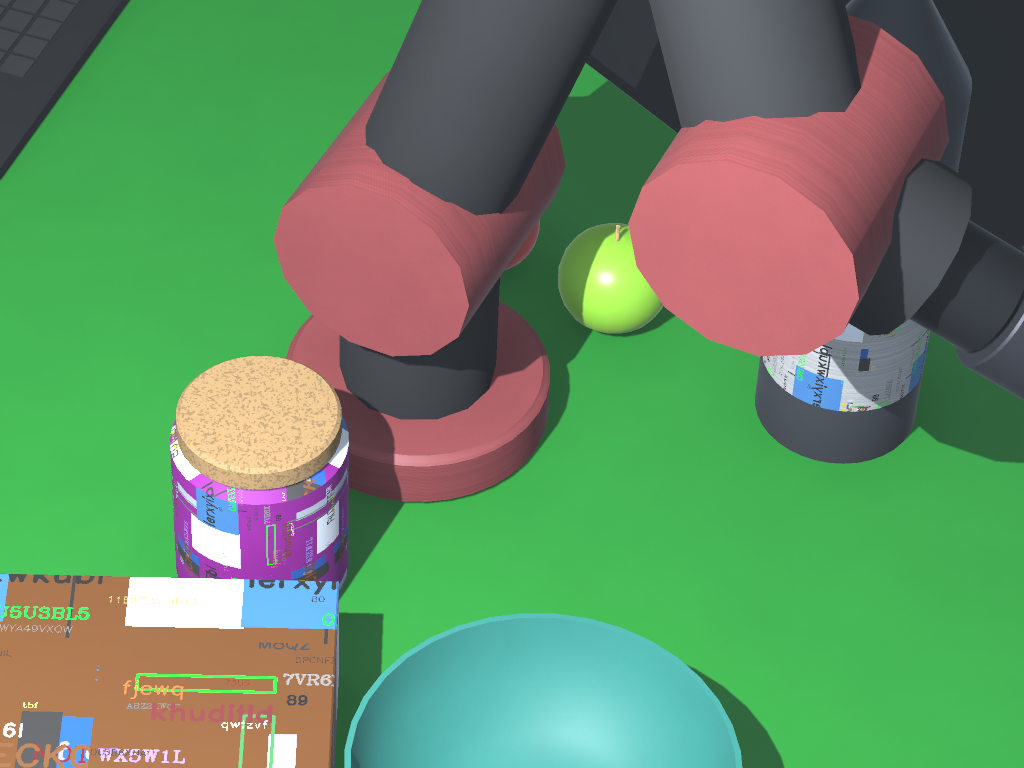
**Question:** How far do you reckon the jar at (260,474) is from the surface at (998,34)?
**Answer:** approximately 0.48 meters

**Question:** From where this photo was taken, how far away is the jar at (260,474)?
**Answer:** approximately 1.62 meters

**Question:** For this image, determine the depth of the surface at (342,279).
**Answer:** approximately 1.68 meters

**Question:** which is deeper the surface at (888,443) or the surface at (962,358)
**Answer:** the surface at (888,443)

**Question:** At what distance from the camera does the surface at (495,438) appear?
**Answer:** approximately 1.76 meters

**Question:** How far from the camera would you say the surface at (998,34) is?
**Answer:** approximately 1.80 meters

